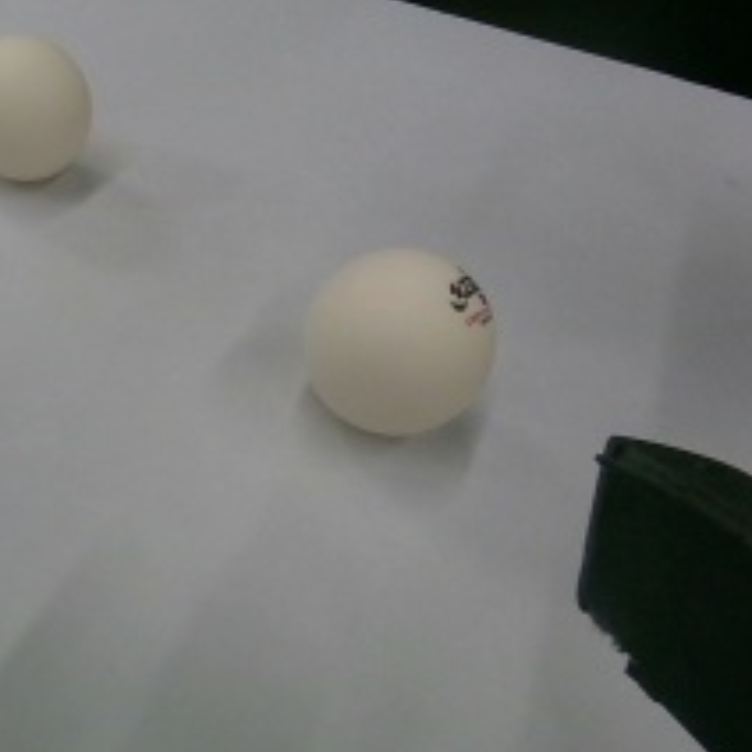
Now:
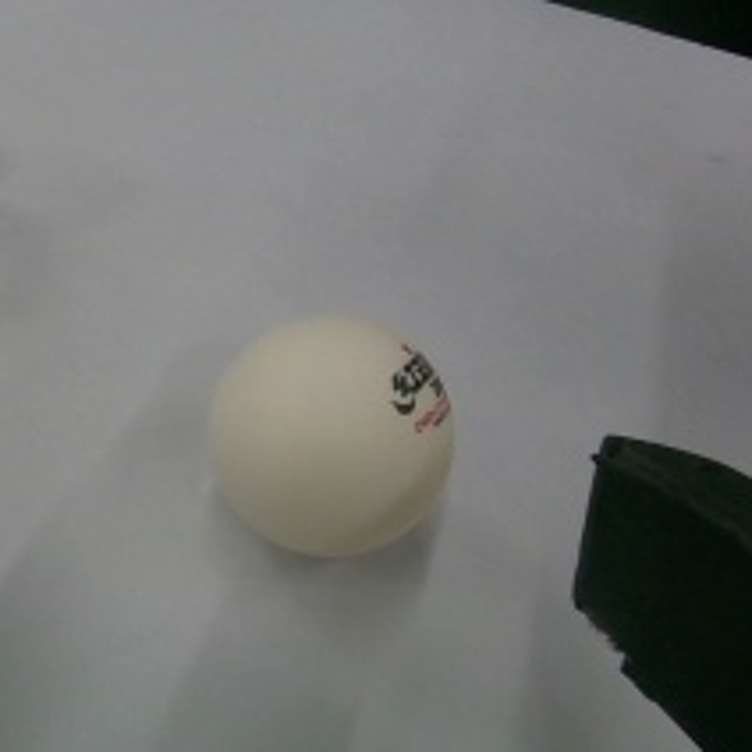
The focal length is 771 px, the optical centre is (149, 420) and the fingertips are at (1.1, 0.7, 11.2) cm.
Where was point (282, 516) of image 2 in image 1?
[358, 397]
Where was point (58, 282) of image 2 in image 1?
[173, 242]
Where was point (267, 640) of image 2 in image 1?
[329, 517]
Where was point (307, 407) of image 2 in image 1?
[384, 306]
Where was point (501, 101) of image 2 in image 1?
[545, 128]
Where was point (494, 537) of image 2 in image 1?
[527, 444]
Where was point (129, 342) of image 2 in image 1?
[230, 288]
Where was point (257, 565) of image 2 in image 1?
[334, 449]
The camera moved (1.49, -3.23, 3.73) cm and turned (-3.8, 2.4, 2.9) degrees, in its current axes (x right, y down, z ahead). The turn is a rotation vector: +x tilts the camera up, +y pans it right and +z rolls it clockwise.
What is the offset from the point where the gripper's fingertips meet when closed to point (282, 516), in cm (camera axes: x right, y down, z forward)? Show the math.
In image 1: (358, 397)
Lens distortion: small
Without the rotation = (358, 397) rotated by (3.8, -2.4, -2.9) degrees = (322, 336)
Parallax in y = 336 - 516 = -180 px
Pixels from centre = 336 - 420 = -84 px
Depth = (focal length * move down - pixels from centre * move ahead) / parallax = (771 * (-3.23) - (-84) * 3.73) / (-180) = (-2490.33 - (-313.32)) / (-180) = -2177.01 / (-180) = 12.1 cm
Right of the camera = (x - centre x) * depth / focal length = (282 - 149) * 12.1 / 771 = 2.1 cm
Down from the camera = (y - centre y) * depth / focal length = (516 - 420) * 12.1 / 771 = 1.5 cm
Offset = (right, down, depth) - fingertips = (2.1, 1.5, 12.1) - (1.1, 0.7, 11.2) = (1.0, 0.8, 0.9) cm
Between the fingers? maybe
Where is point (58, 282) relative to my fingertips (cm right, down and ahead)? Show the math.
In image 1: (173, 242)
Lens distortion: small
Without the rotation = (173, 242) rotated by (3.8, -2.4, -2.9) degrees = (130, 187)
Parallax in y = 187 - 282 = -95 px
Pixels from centre = 187 - 420 = -233 px
Depth = (focal length * move down - pixels from centre * move ahead) / parallax = (771 * (-3.23) - (-233) * 3.73) / (-95) = (-2490.33 - (-869.09)) / (-95) = -1621.24 / (-95) = 17.1 cm
Right of the camera = (x - centre x) * depth / focal length = (58 - 149) * 17.1 / 771 = -2.0 cm
Down from the camera = (y - centre y) * depth / focal length = (282 - 420) * 17.1 / 771 = -3.1 cm
Offset = (right, down, depth) - fingertips = (-2.0, -3.1, 17.1) - (1.1, 0.7, 11.2) = (-3.1, -3.8, 5.9) cm
Between the fingers? no
